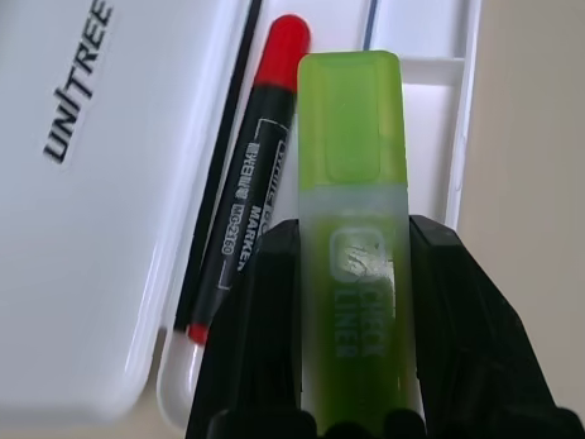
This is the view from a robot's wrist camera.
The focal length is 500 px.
**Question:** How far away from the viewer does point <142, 61> sit (cm)?
**Answer:** 16.9 cm

**Question:** Work out how far point <561, 171> is from the camera's viewpoint. Answer in cm.
**Answer:** 16.5 cm

**Question:** Point <252, 55> and point <118, 19>: which is further from the camera?
**Answer:** Point <252, 55>

**Question:** How far away from the viewer does point <154, 402> sit (cm)?
**Answer:** 16.8 cm

**Question:** How far into the scene is point <149, 358>, counting from the camera (cm)?
**Answer:** 16.4 cm

**Question:** What's the camera depth reading for point <499, 44> (cm)?
**Answer:** 18.2 cm

